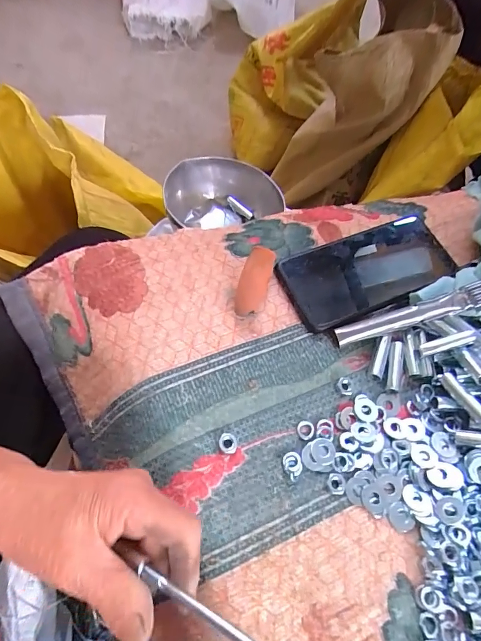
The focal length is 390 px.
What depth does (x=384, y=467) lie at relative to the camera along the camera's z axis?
0.286 metres

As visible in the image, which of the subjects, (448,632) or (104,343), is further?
(104,343)

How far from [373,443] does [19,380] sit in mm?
329

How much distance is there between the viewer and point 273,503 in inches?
10.58

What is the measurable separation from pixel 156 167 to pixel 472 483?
1.147 metres

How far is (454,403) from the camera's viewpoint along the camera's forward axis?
1.011 feet

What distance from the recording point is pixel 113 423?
0.305 metres

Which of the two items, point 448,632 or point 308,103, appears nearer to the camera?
point 448,632

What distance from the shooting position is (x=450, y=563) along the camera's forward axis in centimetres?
25.4

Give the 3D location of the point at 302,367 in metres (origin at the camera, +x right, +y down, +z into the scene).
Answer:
(0.050, 0.038, 0.319)

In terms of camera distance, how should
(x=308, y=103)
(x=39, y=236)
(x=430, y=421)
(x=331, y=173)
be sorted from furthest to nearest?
(x=308, y=103)
(x=331, y=173)
(x=39, y=236)
(x=430, y=421)

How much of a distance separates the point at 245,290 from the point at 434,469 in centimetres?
19.7

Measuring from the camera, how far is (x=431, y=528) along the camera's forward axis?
267 mm

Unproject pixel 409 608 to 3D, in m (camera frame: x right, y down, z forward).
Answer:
(0.107, 0.183, 0.248)

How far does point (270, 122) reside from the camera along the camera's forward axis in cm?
107.2

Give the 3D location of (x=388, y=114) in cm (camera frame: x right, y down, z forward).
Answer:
(26.8, -37.1, 70.7)

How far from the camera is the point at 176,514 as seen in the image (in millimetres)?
218

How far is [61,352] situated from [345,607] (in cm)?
28.5

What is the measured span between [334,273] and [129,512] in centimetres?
24.7

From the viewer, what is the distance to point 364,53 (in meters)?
0.657

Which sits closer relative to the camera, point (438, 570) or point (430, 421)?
point (438, 570)

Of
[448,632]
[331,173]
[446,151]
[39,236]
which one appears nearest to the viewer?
[448,632]

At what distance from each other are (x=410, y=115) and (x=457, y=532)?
2.207 feet
